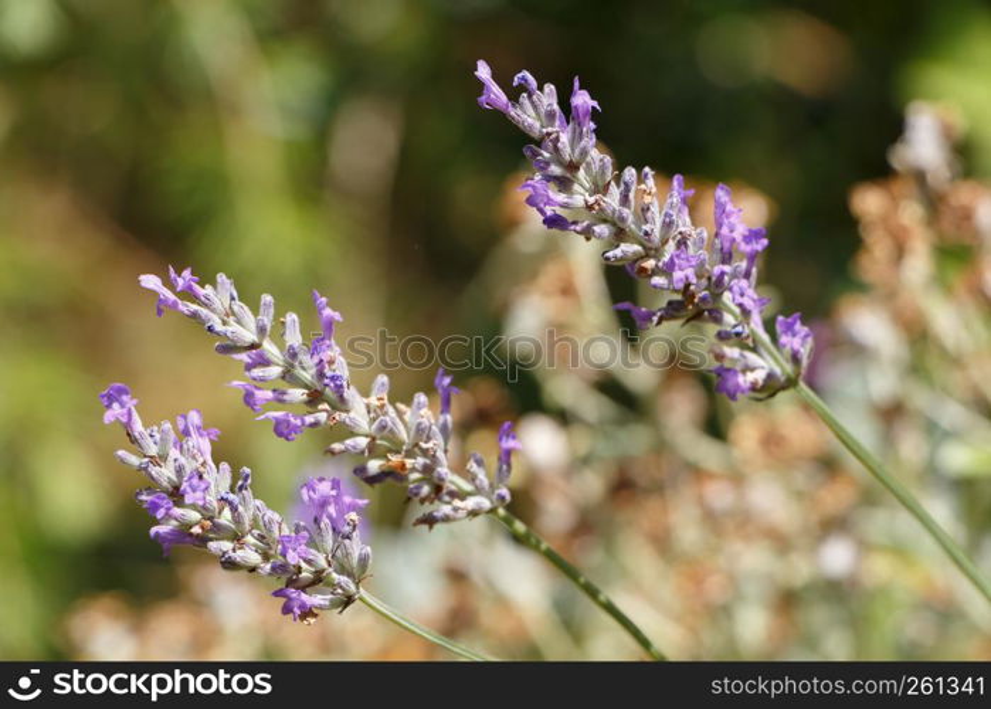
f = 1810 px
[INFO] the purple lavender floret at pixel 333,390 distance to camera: 22.0 cm
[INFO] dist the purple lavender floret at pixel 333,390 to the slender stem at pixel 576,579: 3.8 cm
